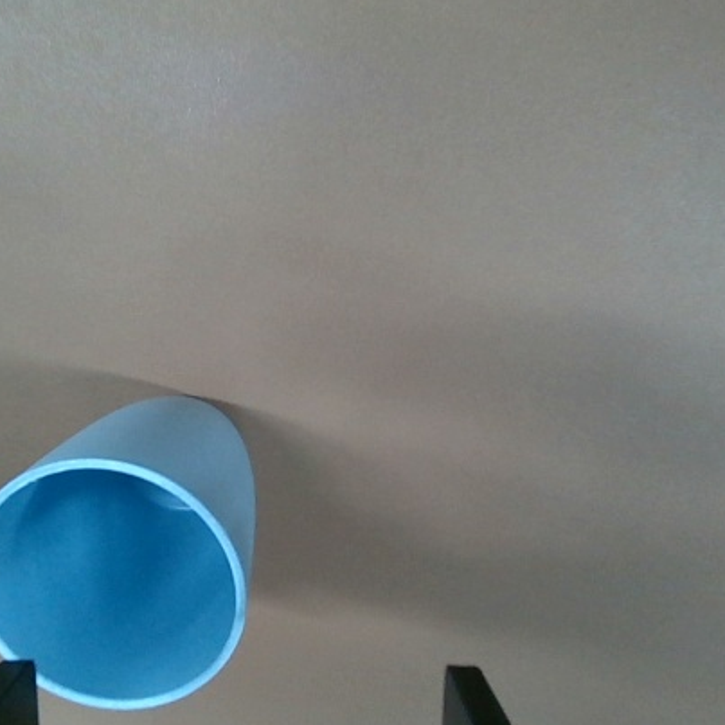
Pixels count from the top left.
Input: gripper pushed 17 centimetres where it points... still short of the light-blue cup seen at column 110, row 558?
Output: No.
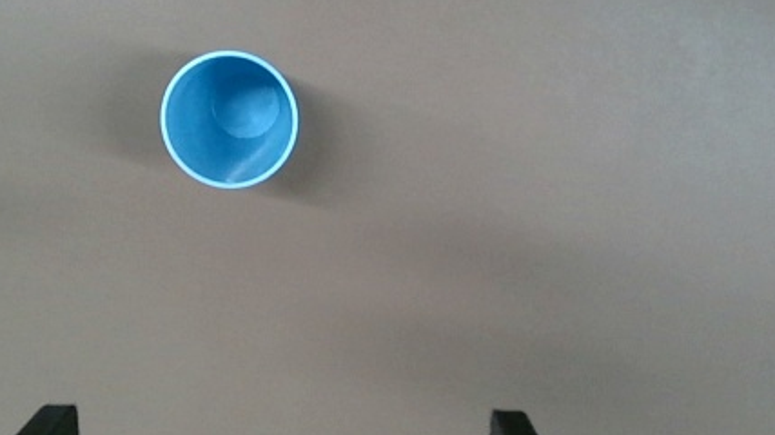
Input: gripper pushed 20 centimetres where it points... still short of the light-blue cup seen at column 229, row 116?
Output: Yes.
